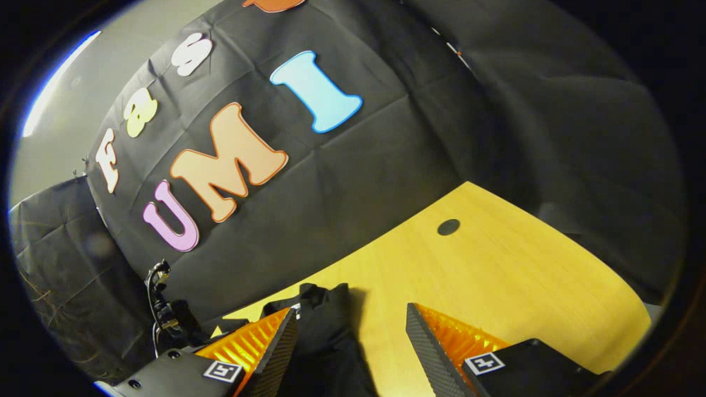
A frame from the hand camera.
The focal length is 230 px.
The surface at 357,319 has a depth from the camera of 16.4 in.
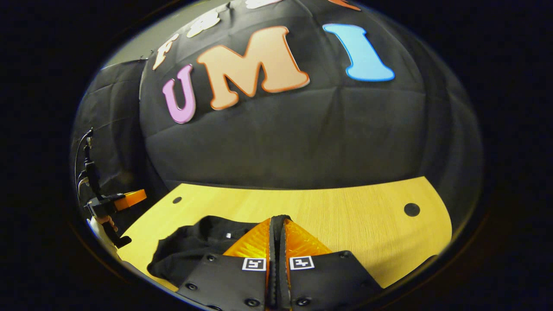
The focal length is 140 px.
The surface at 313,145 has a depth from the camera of 16.6 in.
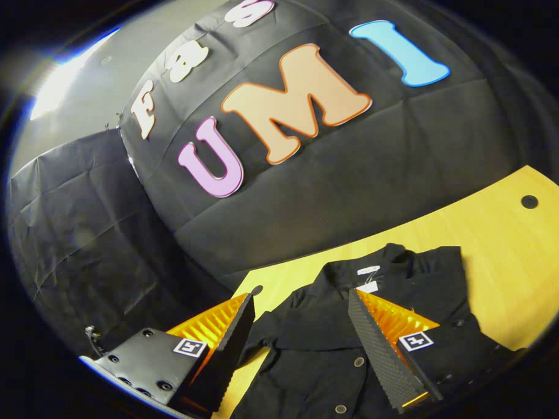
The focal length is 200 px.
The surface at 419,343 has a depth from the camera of 2.0 in.
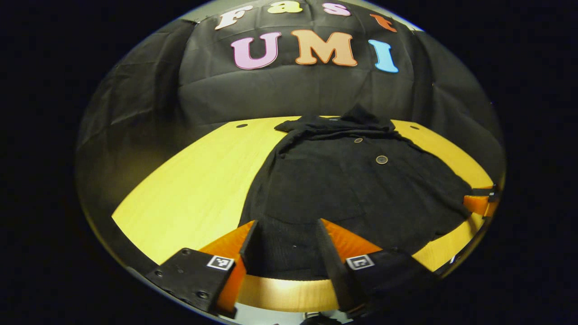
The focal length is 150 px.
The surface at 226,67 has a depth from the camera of 22.5 in.
